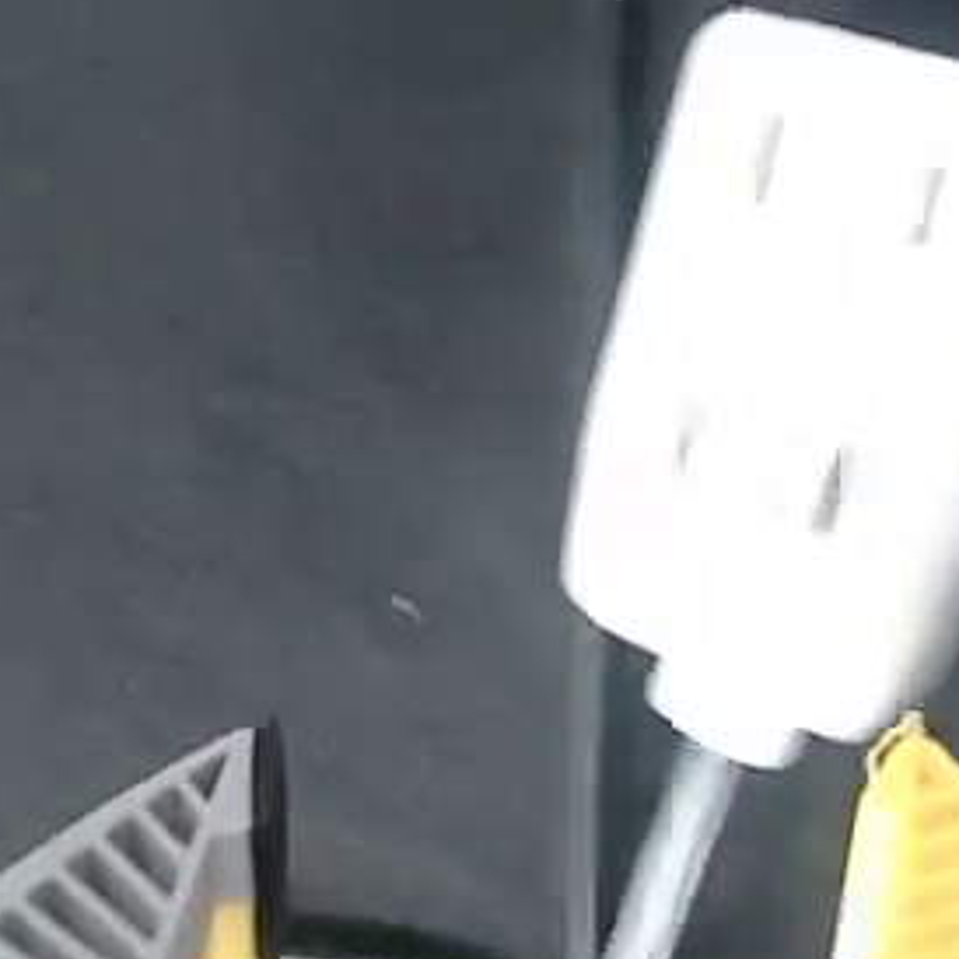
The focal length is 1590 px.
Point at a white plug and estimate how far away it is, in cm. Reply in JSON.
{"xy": [887, 229], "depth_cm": 11.4}
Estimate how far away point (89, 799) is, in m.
0.22
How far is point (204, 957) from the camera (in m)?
0.11
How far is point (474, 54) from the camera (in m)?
0.16
